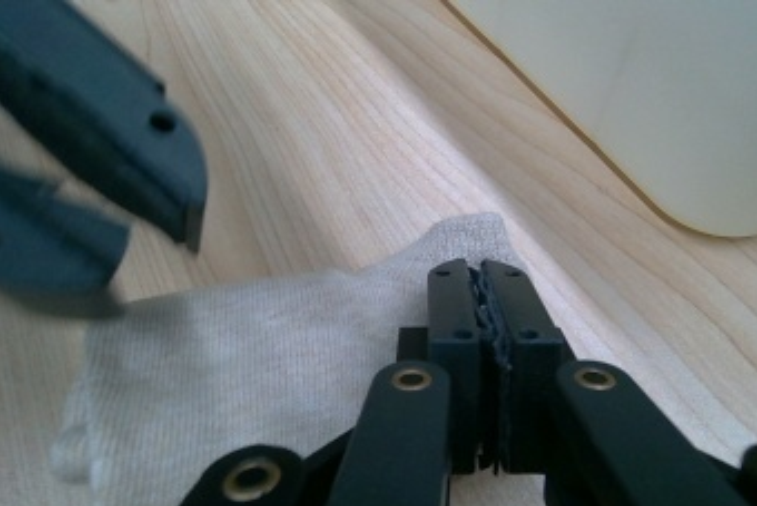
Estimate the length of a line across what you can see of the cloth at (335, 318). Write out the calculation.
Physical span ≈ 12.5 cm
Endpoints: (54, 465), (505, 230)
Span in the image = √((505 − 54)² + (465 − 230)²) = 509 px
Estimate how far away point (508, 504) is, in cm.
10.7
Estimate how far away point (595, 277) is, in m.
0.142
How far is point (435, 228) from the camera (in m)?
0.142
